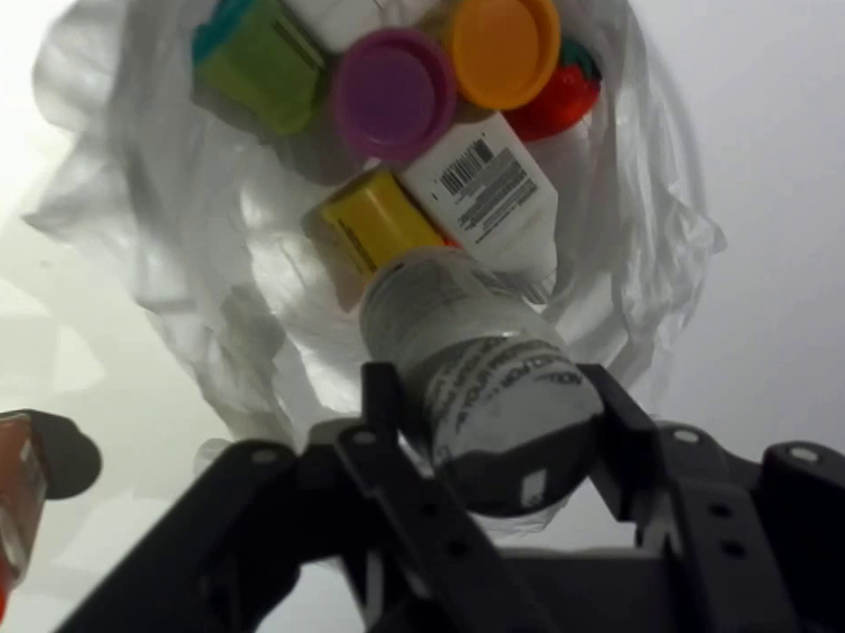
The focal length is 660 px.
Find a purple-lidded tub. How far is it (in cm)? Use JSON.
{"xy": [395, 95], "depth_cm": 26.8}
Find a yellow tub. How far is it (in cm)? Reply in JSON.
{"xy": [380, 220], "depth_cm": 30.3}
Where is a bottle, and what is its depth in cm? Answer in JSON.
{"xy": [448, 314], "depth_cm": 16.4}
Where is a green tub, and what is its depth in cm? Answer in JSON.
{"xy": [264, 69], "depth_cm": 26.2}
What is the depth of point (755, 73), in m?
0.373
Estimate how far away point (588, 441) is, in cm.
14.5
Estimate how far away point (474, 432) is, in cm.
13.9
